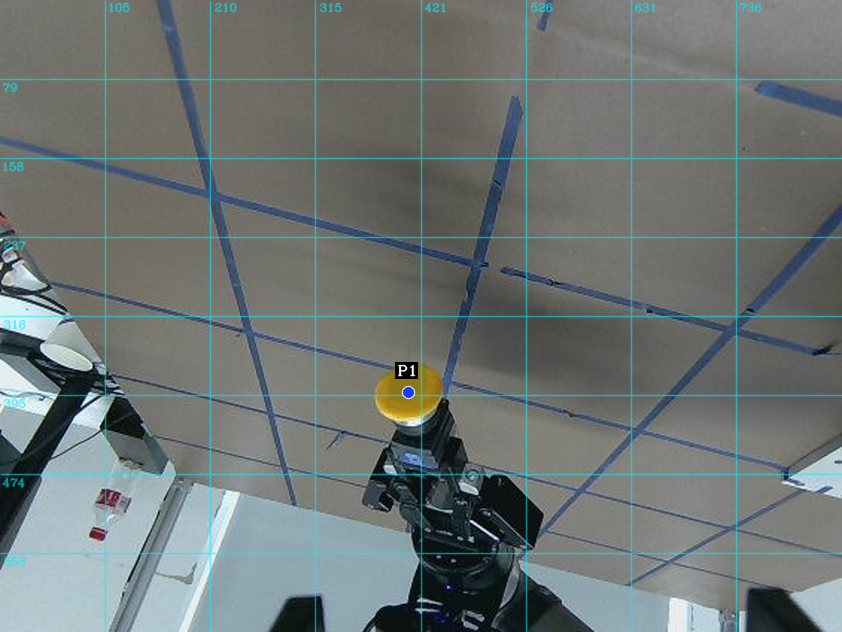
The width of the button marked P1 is 4 cm.
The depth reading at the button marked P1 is 41 cm.
